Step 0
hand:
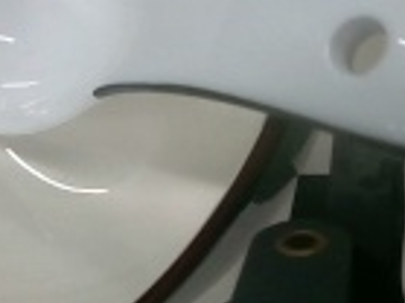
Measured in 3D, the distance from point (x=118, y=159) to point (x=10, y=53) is 3 cm.
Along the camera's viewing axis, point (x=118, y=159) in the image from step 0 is 14 cm out.
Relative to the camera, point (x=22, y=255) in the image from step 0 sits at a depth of 13 cm.
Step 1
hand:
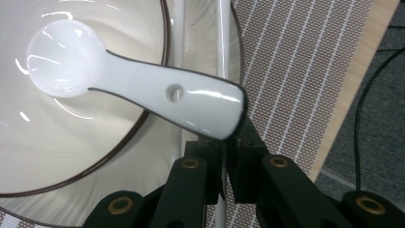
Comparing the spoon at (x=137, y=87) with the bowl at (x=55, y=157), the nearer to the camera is the spoon.
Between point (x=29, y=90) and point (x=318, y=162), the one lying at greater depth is point (x=318, y=162).
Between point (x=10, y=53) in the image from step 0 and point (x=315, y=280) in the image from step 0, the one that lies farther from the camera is point (x=10, y=53) in the image from step 0.
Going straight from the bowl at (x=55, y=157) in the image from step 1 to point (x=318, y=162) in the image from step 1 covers 17 cm.
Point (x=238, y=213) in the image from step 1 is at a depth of 14 cm.
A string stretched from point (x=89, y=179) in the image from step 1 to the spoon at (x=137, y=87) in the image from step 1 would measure 10 cm.
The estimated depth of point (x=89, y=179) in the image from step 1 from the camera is 13 cm.
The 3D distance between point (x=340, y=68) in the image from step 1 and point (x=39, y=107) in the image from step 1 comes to 20 cm.
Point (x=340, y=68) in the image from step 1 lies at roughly 15 cm from the camera.
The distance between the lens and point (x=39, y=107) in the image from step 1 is 12 cm.
